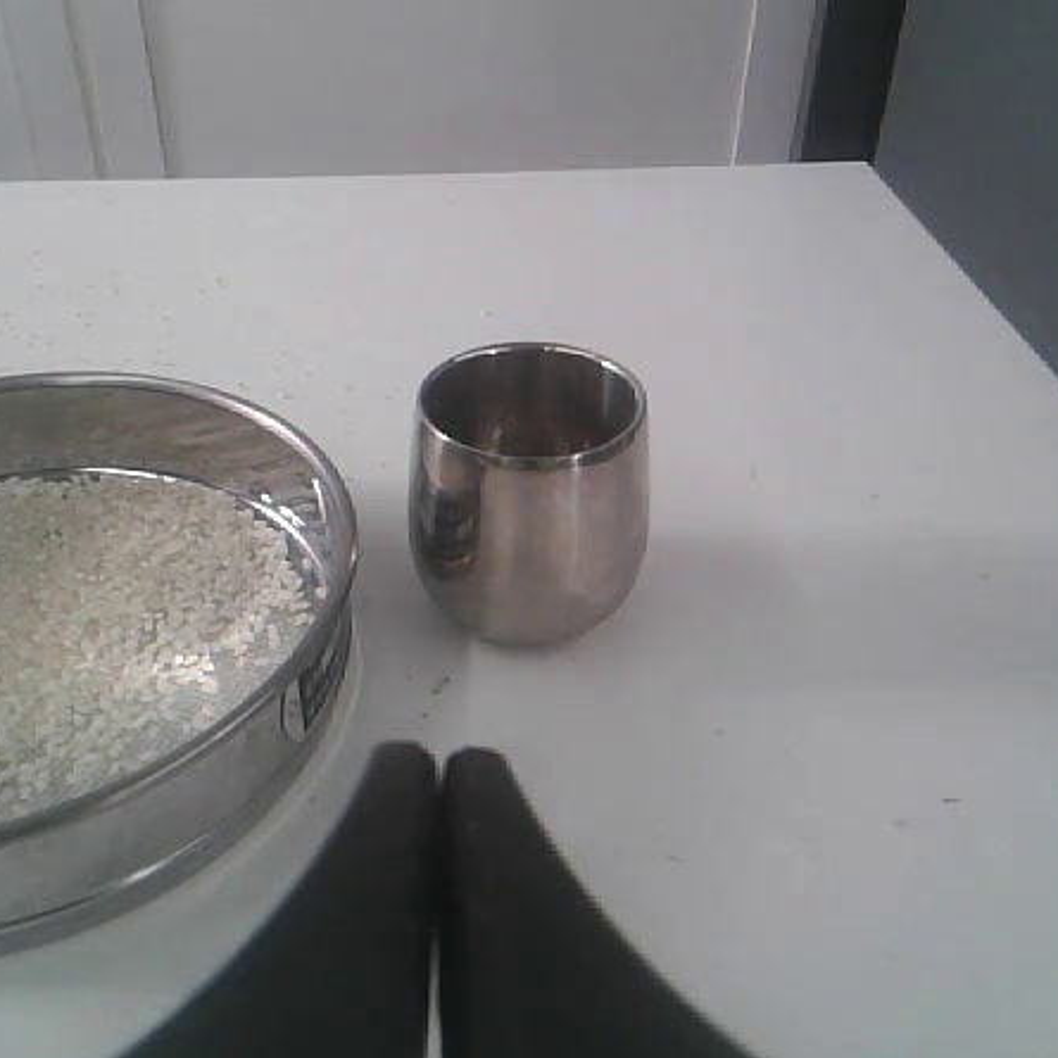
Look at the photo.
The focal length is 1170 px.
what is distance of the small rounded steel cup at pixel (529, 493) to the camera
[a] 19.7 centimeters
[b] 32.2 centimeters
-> [b] 32.2 centimeters
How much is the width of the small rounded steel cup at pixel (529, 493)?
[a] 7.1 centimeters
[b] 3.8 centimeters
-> [a] 7.1 centimeters
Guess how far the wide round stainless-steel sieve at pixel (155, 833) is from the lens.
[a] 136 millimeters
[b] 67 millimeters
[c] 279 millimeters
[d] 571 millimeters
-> [c] 279 millimeters
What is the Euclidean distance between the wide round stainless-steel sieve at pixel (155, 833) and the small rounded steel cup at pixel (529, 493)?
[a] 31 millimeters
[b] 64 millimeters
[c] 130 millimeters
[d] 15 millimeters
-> [c] 130 millimeters
